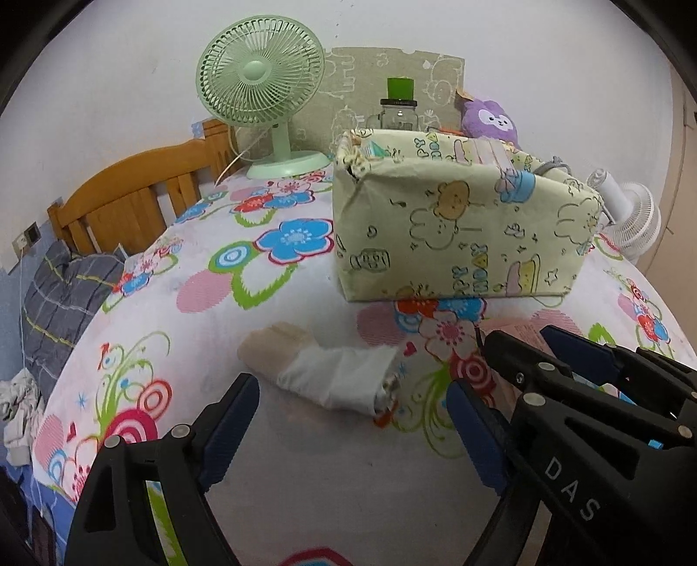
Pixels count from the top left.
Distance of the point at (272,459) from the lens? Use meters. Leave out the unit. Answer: 0.111
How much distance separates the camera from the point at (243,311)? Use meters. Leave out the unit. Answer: 0.188
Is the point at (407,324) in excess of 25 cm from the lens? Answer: no
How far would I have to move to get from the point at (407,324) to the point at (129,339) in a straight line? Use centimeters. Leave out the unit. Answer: 22.5
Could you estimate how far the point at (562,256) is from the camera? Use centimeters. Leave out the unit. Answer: 15.4
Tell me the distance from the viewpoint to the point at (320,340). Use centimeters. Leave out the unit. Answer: 16.6
